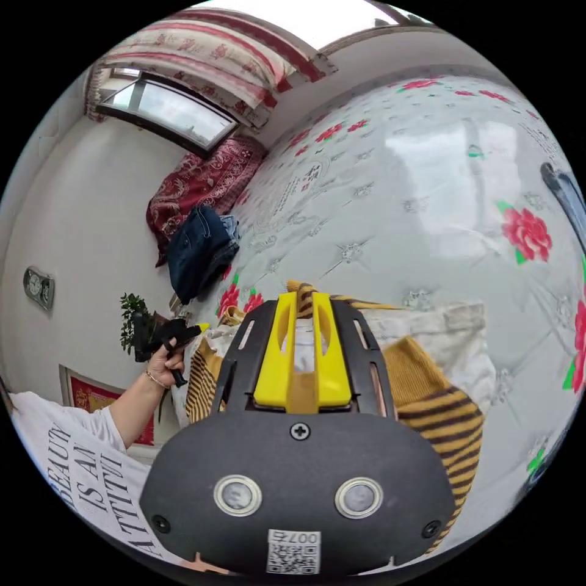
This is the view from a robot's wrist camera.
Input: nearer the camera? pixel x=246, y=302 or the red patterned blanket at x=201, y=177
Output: pixel x=246, y=302
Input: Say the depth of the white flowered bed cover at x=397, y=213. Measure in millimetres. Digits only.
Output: 201
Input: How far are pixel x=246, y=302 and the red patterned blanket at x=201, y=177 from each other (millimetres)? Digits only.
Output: 1243
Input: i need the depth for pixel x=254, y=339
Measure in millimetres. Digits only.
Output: 83
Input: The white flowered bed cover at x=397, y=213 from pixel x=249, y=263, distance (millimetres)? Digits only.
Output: 405
